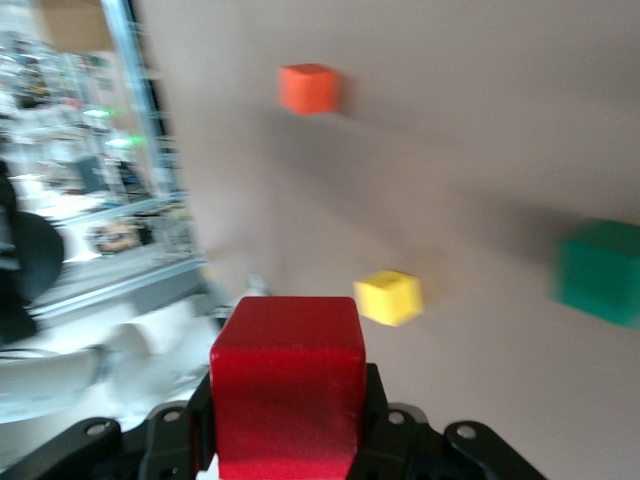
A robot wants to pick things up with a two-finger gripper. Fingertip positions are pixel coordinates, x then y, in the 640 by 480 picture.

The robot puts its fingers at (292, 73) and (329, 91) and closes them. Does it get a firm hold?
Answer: Yes

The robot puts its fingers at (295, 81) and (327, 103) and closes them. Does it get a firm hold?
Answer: Yes

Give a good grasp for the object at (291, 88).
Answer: [[310, 53], [311, 118]]

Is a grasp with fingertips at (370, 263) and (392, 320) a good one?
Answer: Yes

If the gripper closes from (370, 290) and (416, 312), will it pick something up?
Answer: Yes

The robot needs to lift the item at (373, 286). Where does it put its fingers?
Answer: [[374, 267], [408, 324]]

